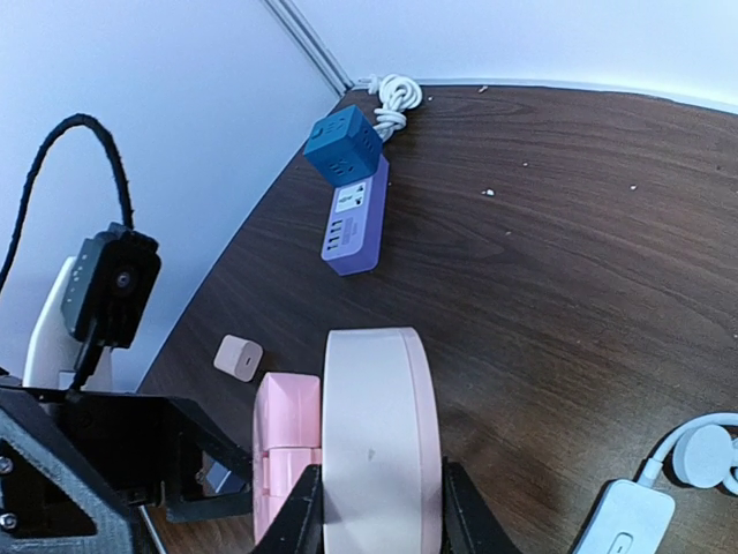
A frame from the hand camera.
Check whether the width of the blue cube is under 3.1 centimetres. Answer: no
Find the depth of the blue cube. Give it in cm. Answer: 38.2
